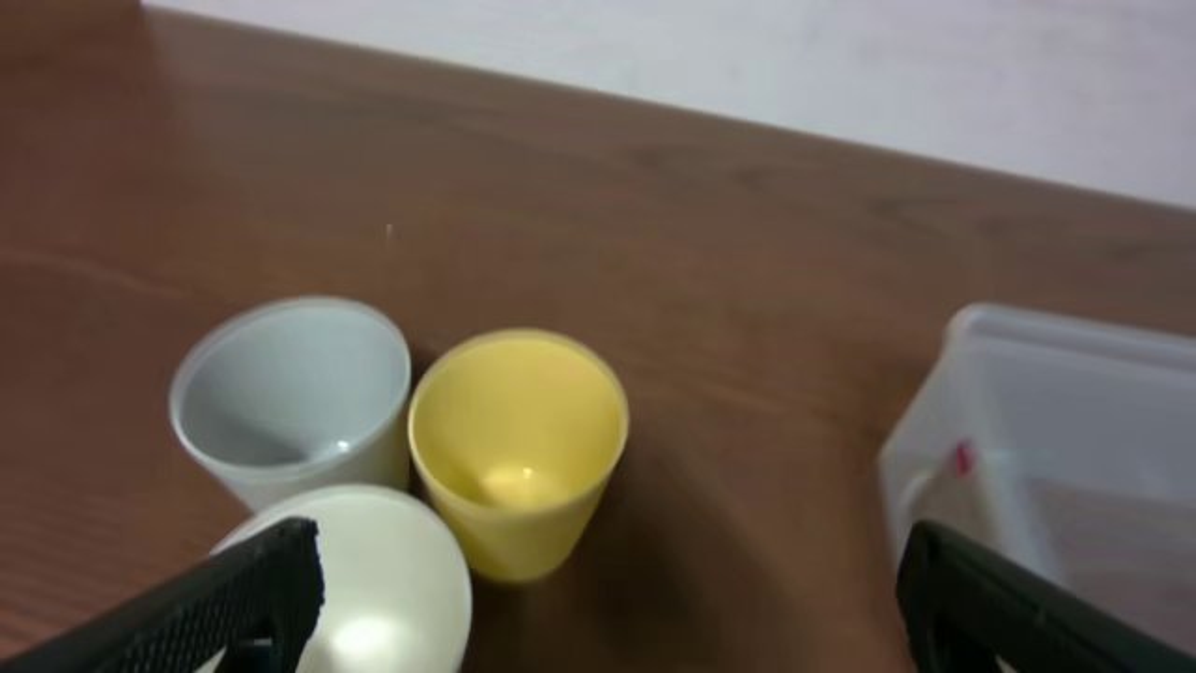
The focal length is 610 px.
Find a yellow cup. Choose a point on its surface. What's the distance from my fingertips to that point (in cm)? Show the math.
Where the fingertips would meet: pixel (595, 558), depth ~ 9.5 cm
Yellow cup: pixel (516, 423), depth ~ 27.7 cm
Ahead = object depth - fingertip depth = 27.7 - 9.5 = 18.2 cm
Right of the fingertips ~ -3.8 cm
Down from the fingertips ~ 0.3 cm
Total distance = sqrt(ahead**2 + right**2 + down**2) = sqrt(18.2**2 + (-3.8)**2 + 0.3**2) = 18.6 cm
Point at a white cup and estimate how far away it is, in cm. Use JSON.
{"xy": [292, 382], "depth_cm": 25.8}
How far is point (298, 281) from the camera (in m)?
0.37
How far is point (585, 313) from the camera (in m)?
0.38
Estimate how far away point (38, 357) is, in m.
0.31
